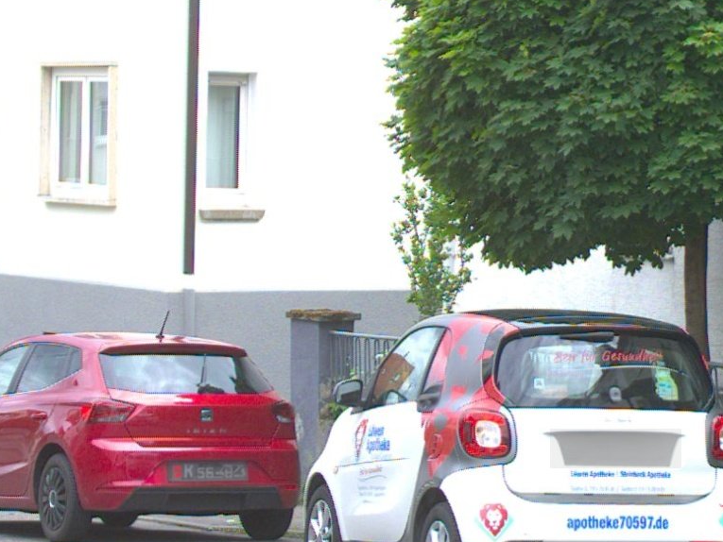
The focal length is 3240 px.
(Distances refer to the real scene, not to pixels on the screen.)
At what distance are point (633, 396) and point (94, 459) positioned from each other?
6.89m

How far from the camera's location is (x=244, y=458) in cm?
2170

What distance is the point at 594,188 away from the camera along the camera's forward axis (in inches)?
841

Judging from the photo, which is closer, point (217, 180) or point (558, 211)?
point (558, 211)

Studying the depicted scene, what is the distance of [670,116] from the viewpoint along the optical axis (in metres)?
20.9

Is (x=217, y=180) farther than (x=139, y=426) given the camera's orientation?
Yes

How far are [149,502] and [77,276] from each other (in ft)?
38.1

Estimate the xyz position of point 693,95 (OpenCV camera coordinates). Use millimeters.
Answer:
(2138, -1121, 20819)

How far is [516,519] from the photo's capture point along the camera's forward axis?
1551 cm

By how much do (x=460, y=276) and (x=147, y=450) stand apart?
534cm

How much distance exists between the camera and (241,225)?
31.4 m

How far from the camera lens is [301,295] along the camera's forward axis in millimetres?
31748

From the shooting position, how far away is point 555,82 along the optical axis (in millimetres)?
21359

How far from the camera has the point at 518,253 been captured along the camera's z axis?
23264 mm

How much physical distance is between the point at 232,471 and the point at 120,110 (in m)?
11.3

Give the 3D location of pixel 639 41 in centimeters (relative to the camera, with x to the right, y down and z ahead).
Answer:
(181, -149, 2101)

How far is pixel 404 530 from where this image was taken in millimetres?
16653

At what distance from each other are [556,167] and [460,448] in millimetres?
5897

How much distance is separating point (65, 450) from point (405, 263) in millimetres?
10624

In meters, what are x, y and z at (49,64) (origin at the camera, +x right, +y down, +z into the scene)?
(-3.22, -2.12, 33.64)
